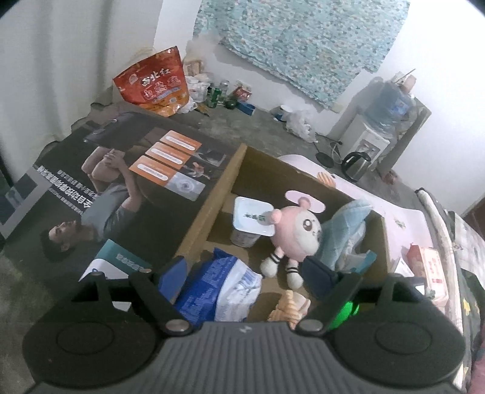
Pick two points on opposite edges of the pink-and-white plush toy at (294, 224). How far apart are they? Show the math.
True span ≈ 13.3 cm
Endpoints: (286, 273), (300, 197)
Apparent span = sqrt((300 - 286)^2 + (273 - 197)^2) = 77 px
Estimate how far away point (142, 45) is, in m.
0.879
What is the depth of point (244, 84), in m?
1.575
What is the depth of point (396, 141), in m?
1.482
